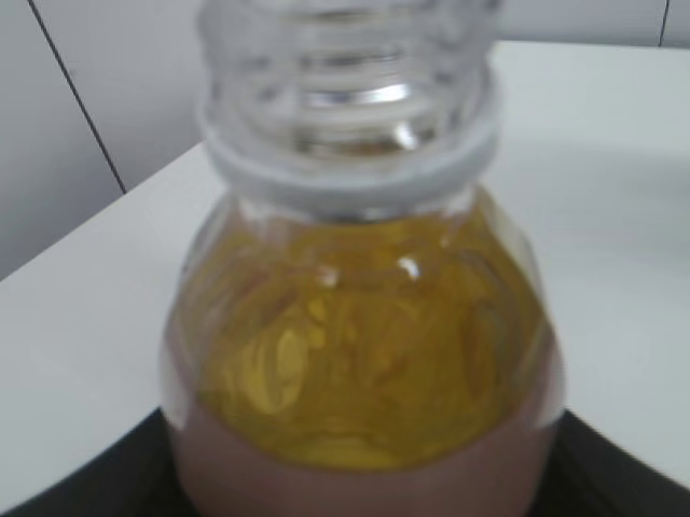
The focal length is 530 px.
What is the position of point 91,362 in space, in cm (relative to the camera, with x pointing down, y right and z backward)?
(8.2, -16.9, -35.7)

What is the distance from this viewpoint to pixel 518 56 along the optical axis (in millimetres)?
625

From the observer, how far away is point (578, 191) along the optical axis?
0.41 m

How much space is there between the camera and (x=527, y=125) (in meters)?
0.50

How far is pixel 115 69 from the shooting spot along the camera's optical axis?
56.7cm

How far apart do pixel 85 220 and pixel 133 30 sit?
8.26 inches

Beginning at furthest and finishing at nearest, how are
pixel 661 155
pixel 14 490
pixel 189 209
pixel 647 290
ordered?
pixel 189 209 → pixel 661 155 → pixel 647 290 → pixel 14 490

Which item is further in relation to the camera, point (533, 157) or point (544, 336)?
point (533, 157)

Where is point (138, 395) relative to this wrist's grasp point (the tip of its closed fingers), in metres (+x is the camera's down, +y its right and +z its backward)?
(0.060, -0.129, -0.208)

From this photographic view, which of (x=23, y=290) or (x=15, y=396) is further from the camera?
(x=23, y=290)

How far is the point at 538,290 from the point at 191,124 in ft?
1.59

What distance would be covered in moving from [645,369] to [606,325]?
0.03 meters

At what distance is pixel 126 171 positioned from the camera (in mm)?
607

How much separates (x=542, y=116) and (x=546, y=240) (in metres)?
0.18

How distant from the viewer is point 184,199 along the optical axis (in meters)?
0.50

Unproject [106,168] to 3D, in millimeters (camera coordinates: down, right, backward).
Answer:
(-79, -262, -585)

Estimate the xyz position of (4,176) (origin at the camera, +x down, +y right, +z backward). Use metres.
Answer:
(-0.060, -0.319, -0.501)

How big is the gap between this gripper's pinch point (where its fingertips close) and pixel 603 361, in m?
0.22

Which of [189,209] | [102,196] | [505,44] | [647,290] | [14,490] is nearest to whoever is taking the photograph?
[14,490]

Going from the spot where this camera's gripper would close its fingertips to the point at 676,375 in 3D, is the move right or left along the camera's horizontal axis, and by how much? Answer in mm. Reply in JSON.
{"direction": "right", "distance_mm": 170}

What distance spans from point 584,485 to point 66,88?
0.58 meters

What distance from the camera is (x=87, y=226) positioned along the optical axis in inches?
19.48

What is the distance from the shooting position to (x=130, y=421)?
314 mm

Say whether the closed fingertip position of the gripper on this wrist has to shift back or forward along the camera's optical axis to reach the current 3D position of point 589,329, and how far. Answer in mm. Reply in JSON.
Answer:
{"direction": "forward", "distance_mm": 190}

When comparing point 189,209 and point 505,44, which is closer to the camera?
point 189,209

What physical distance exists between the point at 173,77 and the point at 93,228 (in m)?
0.23

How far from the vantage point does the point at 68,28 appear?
0.52 metres
